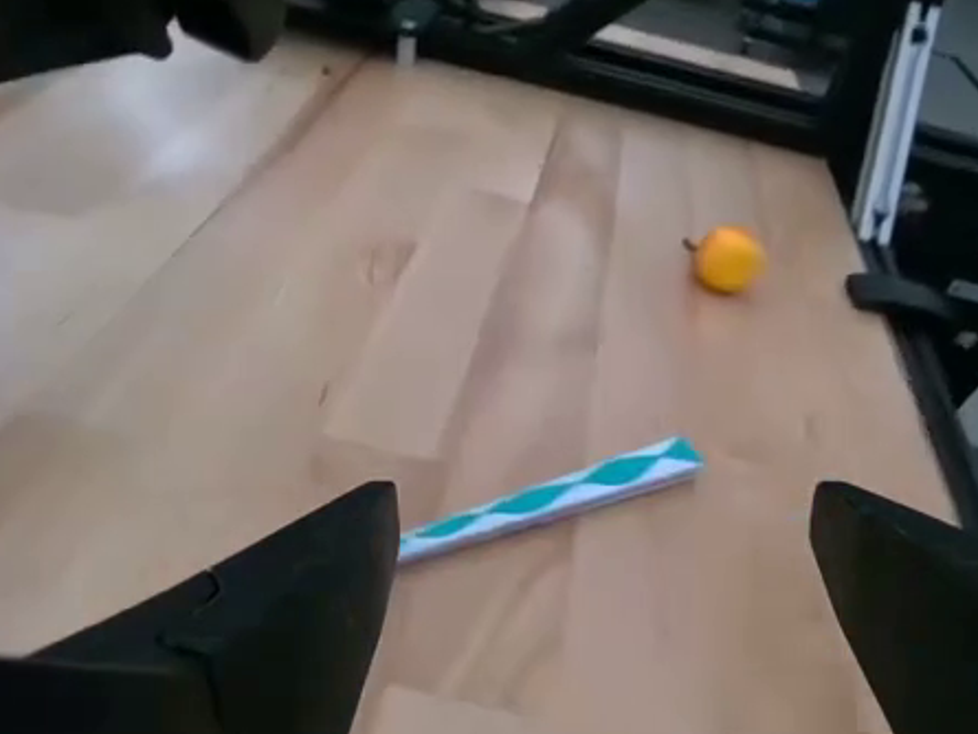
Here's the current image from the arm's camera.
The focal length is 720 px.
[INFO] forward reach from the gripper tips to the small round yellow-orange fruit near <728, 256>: 25 centimeters
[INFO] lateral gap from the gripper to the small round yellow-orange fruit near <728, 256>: Right: 8 centimeters
